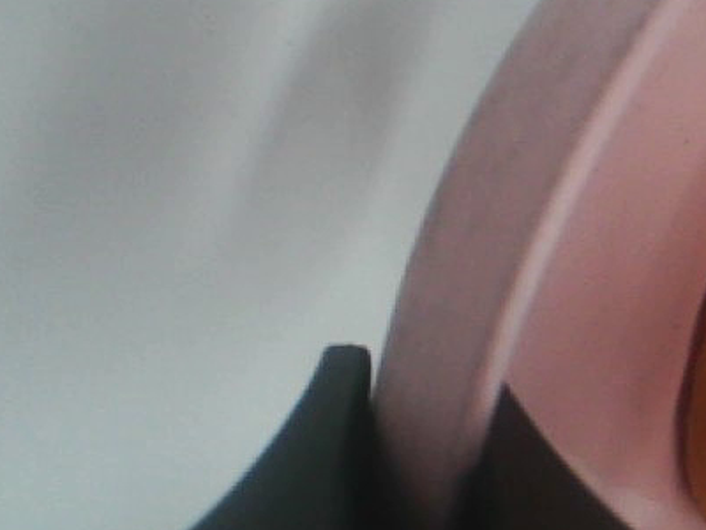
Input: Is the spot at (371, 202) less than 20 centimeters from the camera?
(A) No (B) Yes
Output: A
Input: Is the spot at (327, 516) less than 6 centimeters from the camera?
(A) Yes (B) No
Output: B
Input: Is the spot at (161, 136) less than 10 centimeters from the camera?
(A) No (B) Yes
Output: A
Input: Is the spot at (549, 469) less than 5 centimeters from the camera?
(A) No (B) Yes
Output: A
